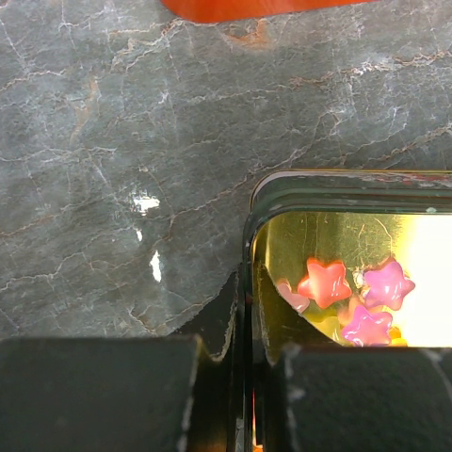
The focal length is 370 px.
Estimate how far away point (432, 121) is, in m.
0.180
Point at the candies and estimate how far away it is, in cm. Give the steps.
Pixel: (324, 281)
Edge pixels: (300, 281), (349, 285)
Span in the image = √((349 - 300)² + (285 - 281)²) = 49 px
True span ≈ 2.2 cm
Distance from the camera = focal length · true span / span in the image = 370 · 2.2 / 49 = 16.6 cm
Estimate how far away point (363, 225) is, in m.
0.162
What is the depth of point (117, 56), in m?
0.154
